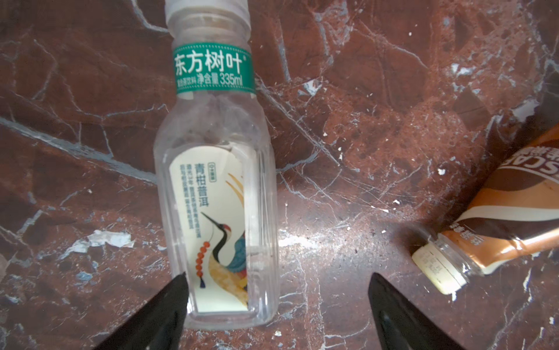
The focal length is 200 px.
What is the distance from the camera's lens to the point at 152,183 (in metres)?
0.14

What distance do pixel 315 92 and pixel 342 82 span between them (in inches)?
0.80

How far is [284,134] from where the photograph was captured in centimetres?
14.4

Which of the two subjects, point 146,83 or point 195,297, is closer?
point 195,297

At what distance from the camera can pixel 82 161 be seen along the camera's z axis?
0.450 feet

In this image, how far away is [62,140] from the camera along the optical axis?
0.13 m

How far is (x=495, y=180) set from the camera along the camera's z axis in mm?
144

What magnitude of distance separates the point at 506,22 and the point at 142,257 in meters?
0.32

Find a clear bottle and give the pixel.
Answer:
(214, 182)

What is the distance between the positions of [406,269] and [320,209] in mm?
96

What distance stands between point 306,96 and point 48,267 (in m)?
0.23

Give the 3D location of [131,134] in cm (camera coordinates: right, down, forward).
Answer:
(-10.3, -2.6, 13.6)

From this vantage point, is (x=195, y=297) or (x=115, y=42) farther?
(x=115, y=42)

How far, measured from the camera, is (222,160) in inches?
3.29

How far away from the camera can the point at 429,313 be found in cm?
18.3

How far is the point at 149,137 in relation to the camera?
0.14 m

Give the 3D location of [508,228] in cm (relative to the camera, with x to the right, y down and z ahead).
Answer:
(15.1, 3.3, 12.8)

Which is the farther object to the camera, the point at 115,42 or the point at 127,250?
the point at 127,250
